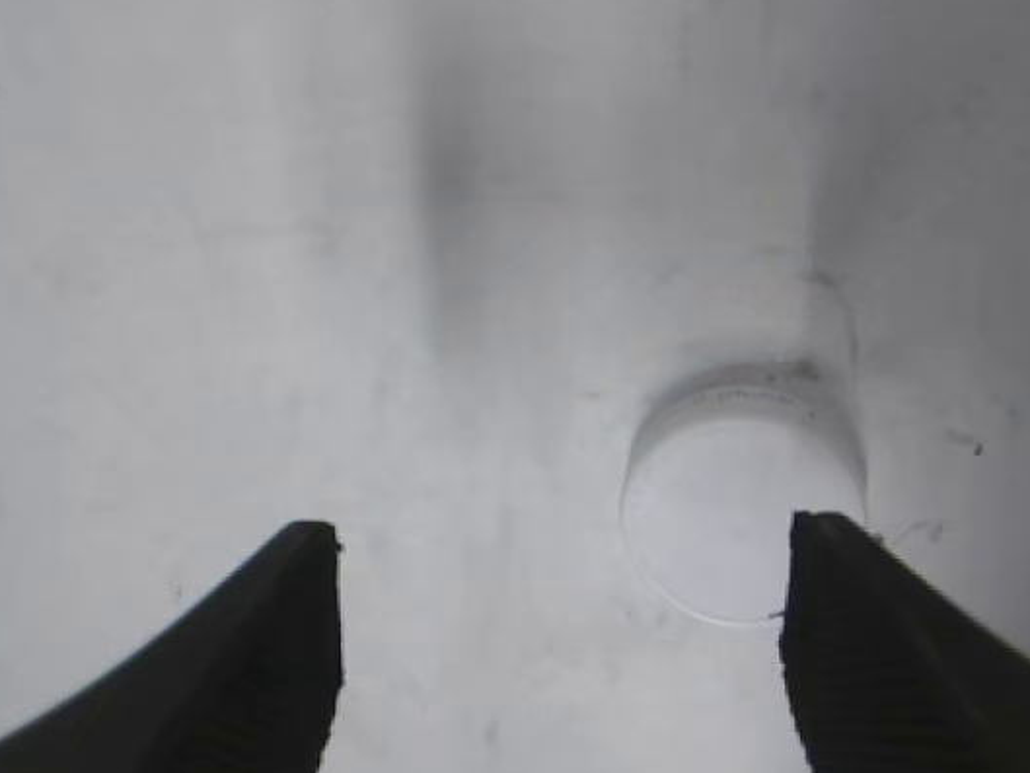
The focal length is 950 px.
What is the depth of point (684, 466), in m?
0.151
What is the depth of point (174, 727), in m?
0.075
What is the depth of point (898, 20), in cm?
12.9
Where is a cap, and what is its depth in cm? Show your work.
Position in the image: (742, 501)
Edges: (649, 585), (830, 384)
Span in the image = √((830 - 649)² + (585 - 384)²) = 270 px
Physical span ≈ 4.5 cm
Depth = focal length · physical span / span in the image = 950 · 4.5 / 270 = 15.8 cm
